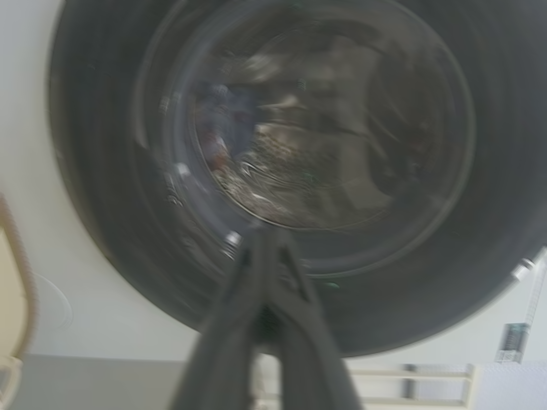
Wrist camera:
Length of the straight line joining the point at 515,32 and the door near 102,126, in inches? 13.5 inches
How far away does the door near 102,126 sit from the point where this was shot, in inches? 13.8 inches
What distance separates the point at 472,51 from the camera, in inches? 12.2 inches
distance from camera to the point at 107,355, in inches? 21.8 inches
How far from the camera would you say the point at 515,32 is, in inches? 11.0 inches
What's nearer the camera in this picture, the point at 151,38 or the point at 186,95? the point at 151,38
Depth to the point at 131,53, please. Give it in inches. 12.5 inches
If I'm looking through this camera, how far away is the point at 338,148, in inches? 16.1 inches
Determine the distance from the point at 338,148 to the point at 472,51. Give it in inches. 6.0 inches
